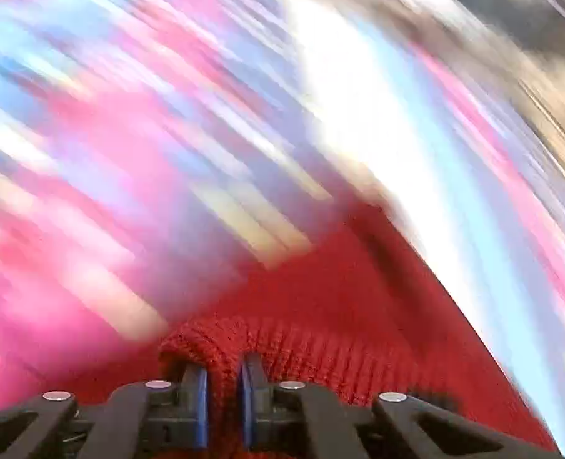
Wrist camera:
- How far is pixel (470,298) from where the picture was taken?
- 21.4 in
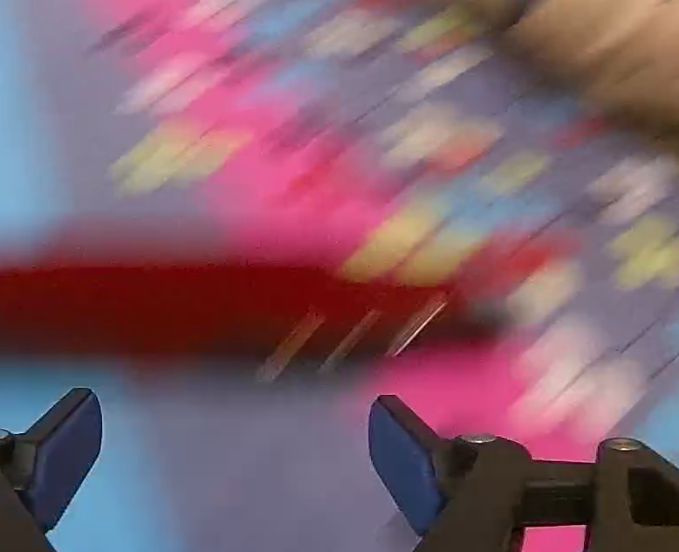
- How far is pixel (657,11) from where the picture was taken?
- 18.8 in
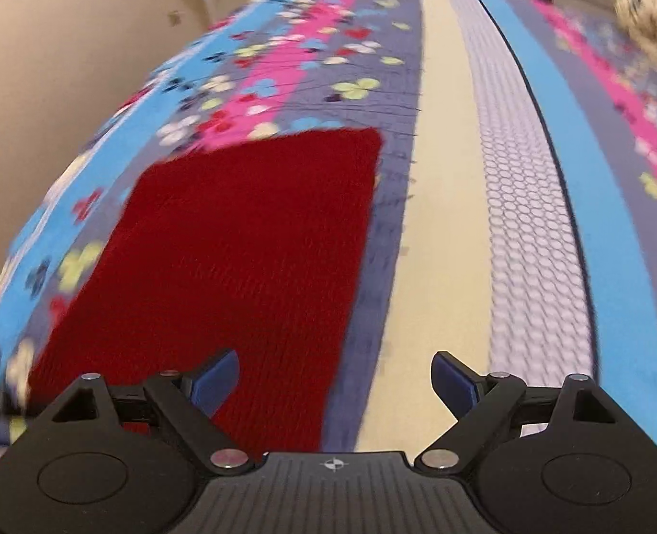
- How far is pixel (162,515) from where the picture was taken?
- 1.6 in
